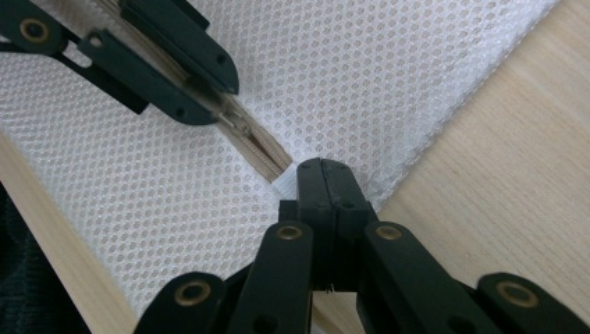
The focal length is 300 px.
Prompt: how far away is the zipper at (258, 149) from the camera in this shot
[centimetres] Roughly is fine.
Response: 12 centimetres or so.

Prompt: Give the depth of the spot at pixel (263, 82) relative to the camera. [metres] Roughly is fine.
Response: 0.12 metres from the camera.

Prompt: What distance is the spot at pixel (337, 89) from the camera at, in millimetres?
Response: Roughly 117 millimetres.

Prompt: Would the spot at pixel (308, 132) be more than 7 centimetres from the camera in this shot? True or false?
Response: True

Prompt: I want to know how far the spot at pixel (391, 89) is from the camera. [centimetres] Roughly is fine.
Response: Roughly 11 centimetres from the viewpoint.

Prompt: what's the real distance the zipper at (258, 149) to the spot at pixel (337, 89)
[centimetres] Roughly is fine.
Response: It comes to 4 centimetres.

